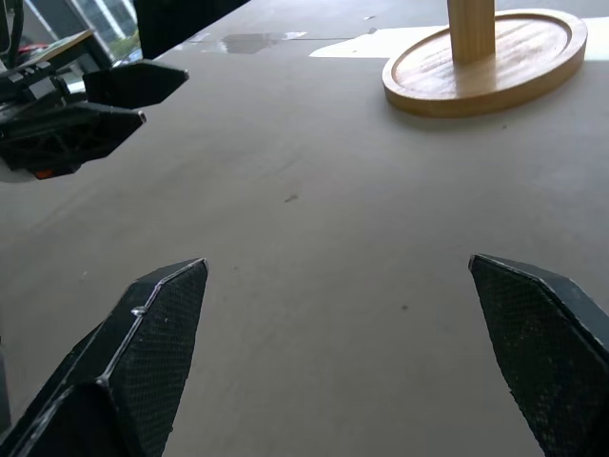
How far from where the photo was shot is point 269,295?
18.4cm

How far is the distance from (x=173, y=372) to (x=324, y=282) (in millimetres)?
107

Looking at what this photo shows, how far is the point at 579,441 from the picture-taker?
0.199 feet

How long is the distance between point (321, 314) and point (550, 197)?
114mm

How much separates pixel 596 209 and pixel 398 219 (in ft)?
0.265

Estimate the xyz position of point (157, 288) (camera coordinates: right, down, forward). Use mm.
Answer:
(-28, 12, 74)

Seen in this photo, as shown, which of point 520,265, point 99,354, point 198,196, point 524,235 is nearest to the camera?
point 99,354

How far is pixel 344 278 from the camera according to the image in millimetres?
174

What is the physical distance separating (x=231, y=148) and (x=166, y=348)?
257 mm

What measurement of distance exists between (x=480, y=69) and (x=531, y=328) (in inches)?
8.59

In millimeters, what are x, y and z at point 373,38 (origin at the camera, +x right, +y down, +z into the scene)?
(73, -189, 369)

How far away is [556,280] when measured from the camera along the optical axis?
74 mm

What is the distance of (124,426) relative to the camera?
0.195 feet

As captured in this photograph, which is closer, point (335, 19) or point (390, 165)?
point (390, 165)

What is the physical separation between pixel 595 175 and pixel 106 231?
1.007 ft

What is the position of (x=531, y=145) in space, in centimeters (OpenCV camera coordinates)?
(12.0, -4.4, 19.2)

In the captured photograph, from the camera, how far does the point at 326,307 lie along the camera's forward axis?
16.6 cm

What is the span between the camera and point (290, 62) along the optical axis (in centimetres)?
40.8

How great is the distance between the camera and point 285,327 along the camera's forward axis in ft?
0.545

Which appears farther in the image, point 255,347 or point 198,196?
point 198,196

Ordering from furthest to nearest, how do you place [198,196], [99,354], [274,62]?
[274,62] → [198,196] → [99,354]

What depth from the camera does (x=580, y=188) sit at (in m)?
0.162
